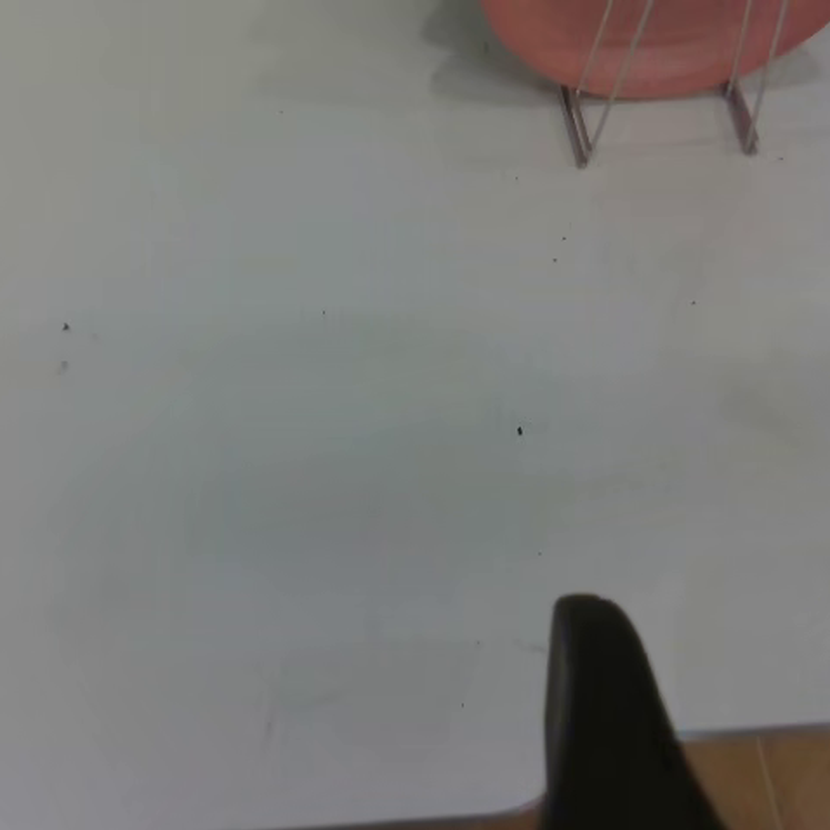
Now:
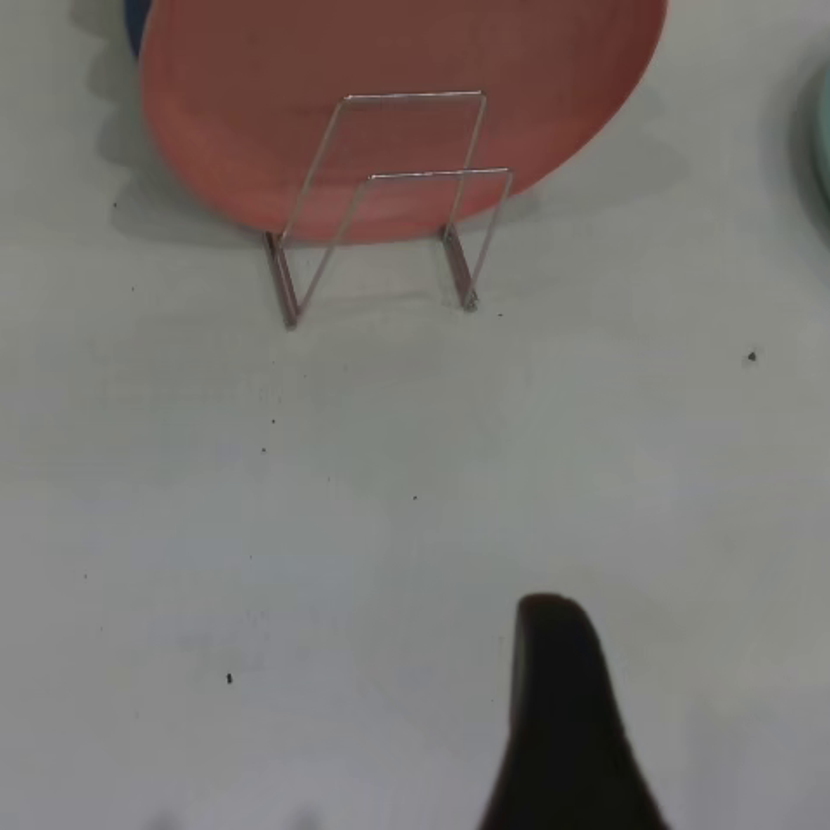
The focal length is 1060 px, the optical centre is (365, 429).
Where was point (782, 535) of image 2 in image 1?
out of view
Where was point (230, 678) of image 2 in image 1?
[520, 430]
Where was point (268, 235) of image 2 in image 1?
[564, 90]
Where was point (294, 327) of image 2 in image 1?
[585, 166]
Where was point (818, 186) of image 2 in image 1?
out of view
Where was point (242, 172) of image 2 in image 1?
[546, 25]
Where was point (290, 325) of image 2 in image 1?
[582, 165]
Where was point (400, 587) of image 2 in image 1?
[676, 373]
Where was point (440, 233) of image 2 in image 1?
[723, 91]
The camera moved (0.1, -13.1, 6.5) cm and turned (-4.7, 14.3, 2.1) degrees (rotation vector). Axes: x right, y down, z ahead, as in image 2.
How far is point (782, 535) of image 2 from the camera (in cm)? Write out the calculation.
Match in image 1: out of view, so can't triangulate
Estimated depth ≈ 46.6 cm
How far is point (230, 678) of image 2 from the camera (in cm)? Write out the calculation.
Match in image 1: (520, 430)
Lens distortion: small
Without the rotation = (520, 430) rotated by (4.7, -14.3, -2.1) degrees = (252, 342)
Parallax in y = 342 - 678 = -336 px
Pixels from centre = 342 - 429 = -87 px
Depth = (focal length × move down - pixels from centre × move ahead) / parallax = (1060 × (-13.1) - (-87) × 6.5) / (-336) = (-13886 - (-565.5)) / (-336) = -13320.5 / (-336) = 39.6 cm
